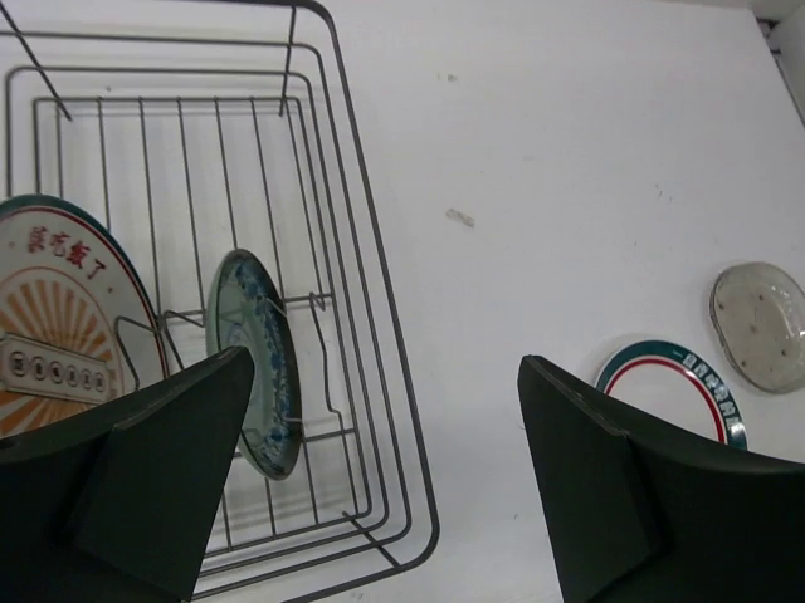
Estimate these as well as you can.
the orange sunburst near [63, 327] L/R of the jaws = Left.
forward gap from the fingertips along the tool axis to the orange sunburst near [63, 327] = 8.3 cm.
